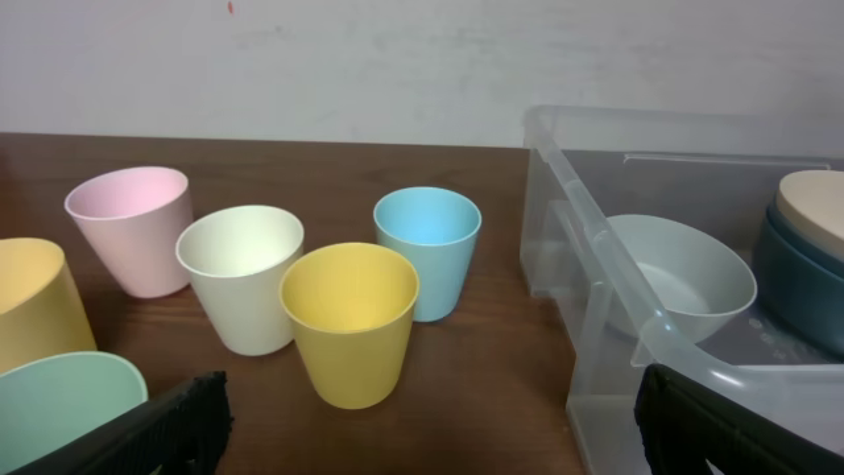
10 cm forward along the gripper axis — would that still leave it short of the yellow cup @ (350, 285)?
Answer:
yep
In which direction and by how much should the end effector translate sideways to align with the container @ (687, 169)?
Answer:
22.7 cm to the right
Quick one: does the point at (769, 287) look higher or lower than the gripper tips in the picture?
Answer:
higher
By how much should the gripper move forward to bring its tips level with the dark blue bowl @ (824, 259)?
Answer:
17.9 cm
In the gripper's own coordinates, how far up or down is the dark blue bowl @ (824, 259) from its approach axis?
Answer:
6.5 cm down
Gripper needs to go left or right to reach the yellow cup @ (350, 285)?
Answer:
left
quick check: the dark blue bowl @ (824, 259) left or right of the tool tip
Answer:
right
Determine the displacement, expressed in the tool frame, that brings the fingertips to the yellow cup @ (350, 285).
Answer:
4.8 cm to the left, 7.8 cm down and 16.6 cm forward
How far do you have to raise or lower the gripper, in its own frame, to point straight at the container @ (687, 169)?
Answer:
3.6 cm down
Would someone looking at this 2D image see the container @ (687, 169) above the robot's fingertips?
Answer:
yep
